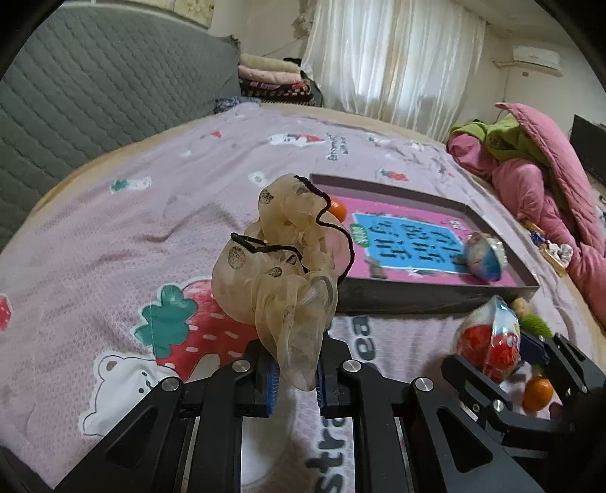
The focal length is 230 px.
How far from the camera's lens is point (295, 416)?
0.378 feet

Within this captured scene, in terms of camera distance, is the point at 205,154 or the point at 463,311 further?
the point at 205,154

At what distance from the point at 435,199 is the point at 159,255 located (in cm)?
42.0

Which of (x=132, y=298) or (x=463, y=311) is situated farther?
(x=463, y=311)

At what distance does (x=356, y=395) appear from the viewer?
0.066 metres

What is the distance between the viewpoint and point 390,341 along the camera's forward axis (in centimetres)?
16.3

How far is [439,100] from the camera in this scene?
202.0 centimetres

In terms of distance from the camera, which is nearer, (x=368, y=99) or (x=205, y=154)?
(x=205, y=154)

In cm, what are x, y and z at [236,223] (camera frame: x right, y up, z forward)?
(-7.3, 4.3, 26.2)

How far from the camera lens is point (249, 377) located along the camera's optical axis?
0.074 m

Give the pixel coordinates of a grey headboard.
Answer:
(94,98)

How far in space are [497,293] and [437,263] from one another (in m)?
0.084

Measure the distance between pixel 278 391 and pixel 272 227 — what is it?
0.096 metres

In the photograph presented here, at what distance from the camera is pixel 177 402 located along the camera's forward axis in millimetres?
55

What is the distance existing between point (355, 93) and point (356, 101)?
107mm

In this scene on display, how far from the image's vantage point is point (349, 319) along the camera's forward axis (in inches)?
6.83

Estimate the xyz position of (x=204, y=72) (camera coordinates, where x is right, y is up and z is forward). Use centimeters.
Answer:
(-49.2, 97.4, 84.7)

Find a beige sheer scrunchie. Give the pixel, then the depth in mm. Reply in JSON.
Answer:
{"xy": [276, 273], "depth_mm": 93}

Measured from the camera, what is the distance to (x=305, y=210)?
0.100 metres
